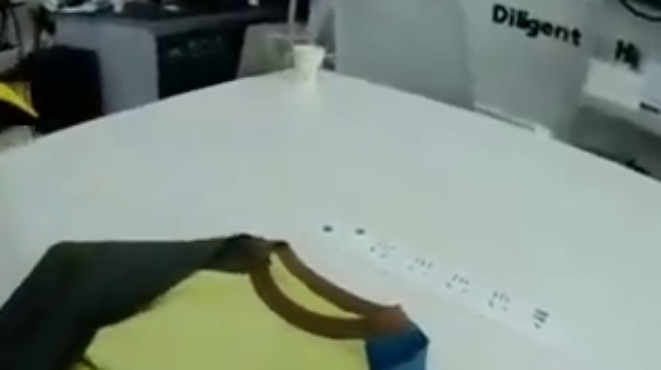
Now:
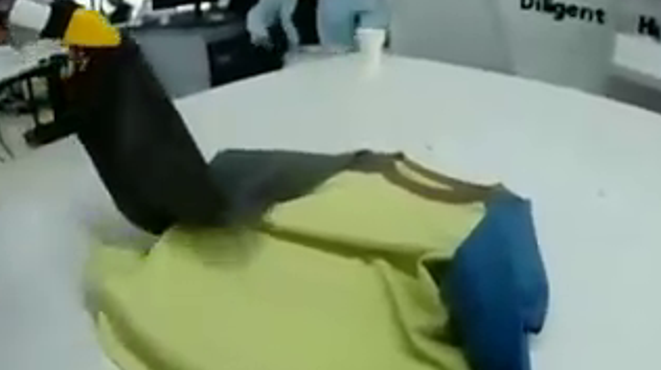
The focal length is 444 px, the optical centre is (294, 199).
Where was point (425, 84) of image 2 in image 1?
[360, 120]
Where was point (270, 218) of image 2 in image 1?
[89, 352]
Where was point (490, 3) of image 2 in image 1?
[459, 16]
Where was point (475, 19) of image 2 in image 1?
[436, 38]
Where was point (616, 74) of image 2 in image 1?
[585, 104]
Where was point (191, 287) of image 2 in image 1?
out of view
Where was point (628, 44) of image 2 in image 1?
[602, 71]
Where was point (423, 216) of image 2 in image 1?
[278, 364]
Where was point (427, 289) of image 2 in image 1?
out of view
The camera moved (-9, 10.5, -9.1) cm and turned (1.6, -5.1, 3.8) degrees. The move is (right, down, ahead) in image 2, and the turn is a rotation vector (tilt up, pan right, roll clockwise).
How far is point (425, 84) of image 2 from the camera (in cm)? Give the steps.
Same point in image 1: (360, 120)
Lens distortion: too large to triangulate
Depth ≈ 85.6 cm
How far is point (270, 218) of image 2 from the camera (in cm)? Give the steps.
Same point in image 1: (89, 352)
Lens distortion: too large to triangulate
Depth ≈ 37.0 cm
